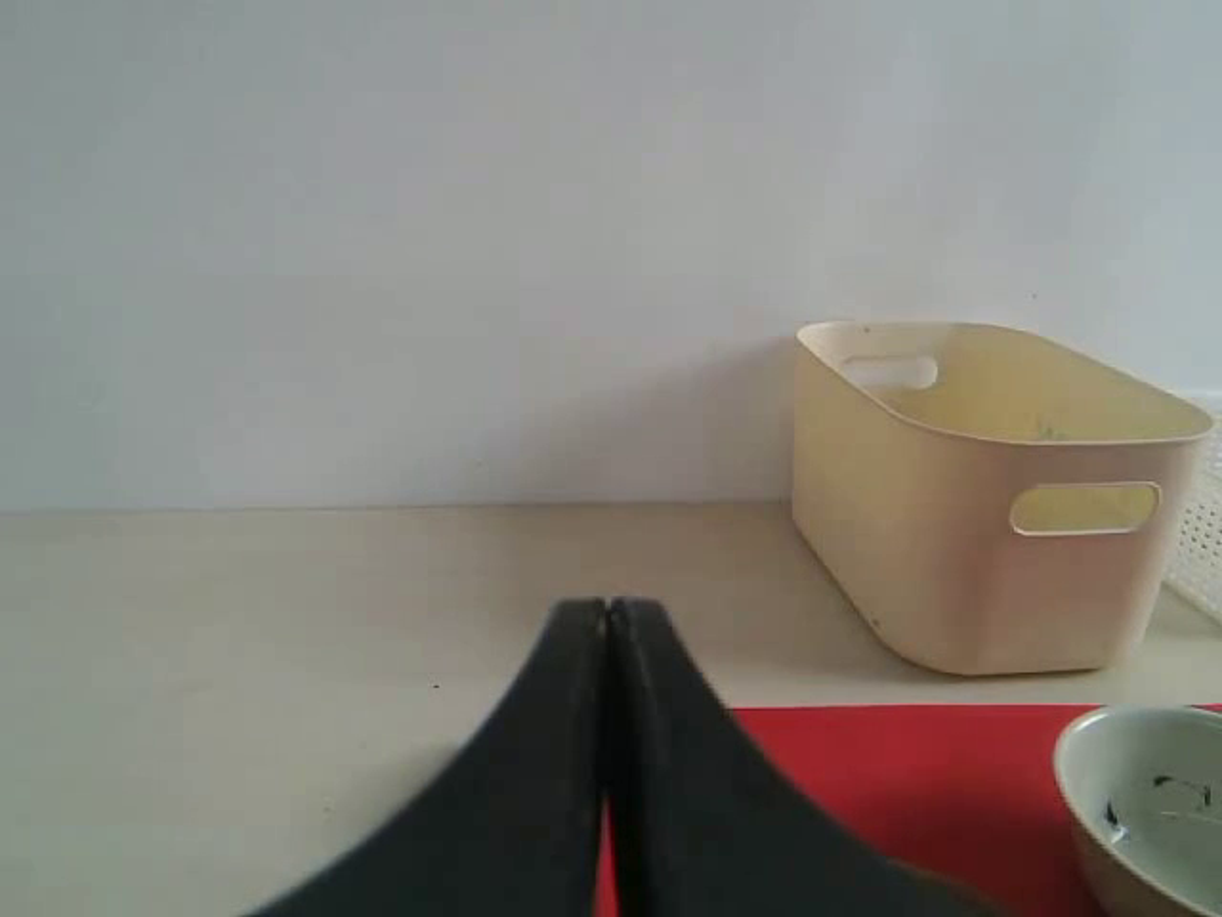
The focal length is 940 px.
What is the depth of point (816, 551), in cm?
63.3
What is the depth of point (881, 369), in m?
0.674
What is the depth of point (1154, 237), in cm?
65.7
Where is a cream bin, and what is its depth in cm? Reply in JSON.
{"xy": [976, 518], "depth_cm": 46.7}
